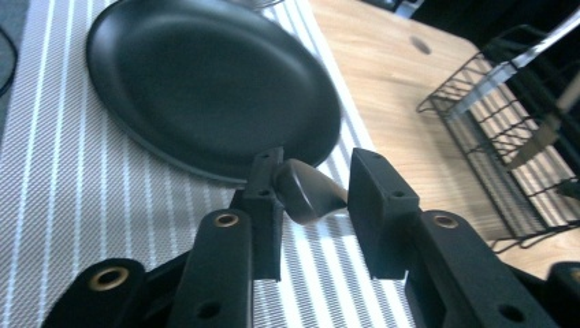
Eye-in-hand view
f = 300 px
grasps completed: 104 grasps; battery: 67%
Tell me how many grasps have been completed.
104 grasps
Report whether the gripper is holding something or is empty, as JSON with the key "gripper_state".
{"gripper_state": "holding something"}
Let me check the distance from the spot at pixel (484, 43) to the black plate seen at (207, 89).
172.7 cm
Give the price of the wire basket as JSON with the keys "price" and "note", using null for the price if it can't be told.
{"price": null, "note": "The photo doesn't show what the basket cost."}
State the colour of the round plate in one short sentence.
The plate is black.
